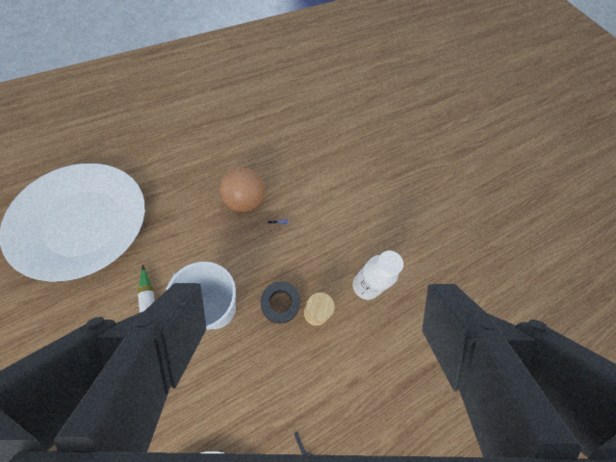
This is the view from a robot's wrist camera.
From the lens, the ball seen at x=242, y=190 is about 44.3 cm away.
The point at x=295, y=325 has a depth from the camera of 43.2 cm.
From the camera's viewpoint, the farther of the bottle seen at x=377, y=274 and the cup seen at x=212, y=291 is the cup.
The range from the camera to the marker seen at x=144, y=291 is 41.6 cm.
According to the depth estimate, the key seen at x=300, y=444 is 37.3 cm from the camera.
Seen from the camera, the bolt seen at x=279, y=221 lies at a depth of 48.9 cm.
